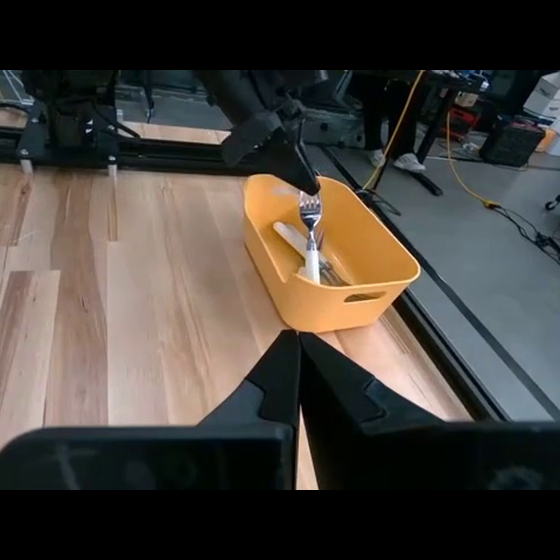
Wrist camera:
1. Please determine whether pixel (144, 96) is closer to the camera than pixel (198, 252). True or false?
false
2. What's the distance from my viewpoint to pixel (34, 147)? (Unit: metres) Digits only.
0.485
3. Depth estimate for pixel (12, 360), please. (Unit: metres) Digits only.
0.293
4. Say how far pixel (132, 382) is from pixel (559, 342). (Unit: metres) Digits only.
2.302
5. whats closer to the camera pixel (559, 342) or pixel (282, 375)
pixel (282, 375)
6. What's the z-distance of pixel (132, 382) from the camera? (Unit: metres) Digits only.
0.306
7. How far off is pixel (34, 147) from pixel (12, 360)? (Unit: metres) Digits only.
0.326
